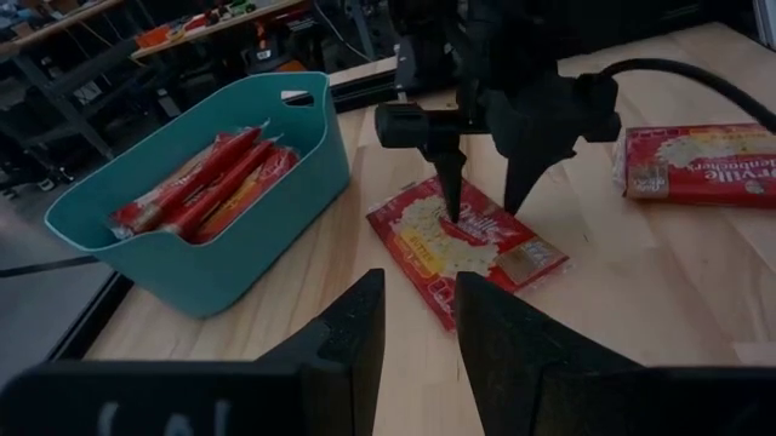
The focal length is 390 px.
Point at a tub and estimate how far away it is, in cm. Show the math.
Location: (218, 247)
Edges: (115, 269), (336, 124)
Apparent size = √((336 - 115)² + (269 - 124)²) = 264 px
Physical size ≈ 23.9 cm
Distance = focal length × physical size / apparent size = 390 × 23.9 / 264 = 35.3 cm
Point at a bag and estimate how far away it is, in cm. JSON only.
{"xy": [461, 247], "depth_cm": 33.5}
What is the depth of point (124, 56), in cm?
299.6
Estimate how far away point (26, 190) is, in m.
3.23
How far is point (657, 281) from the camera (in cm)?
26.7
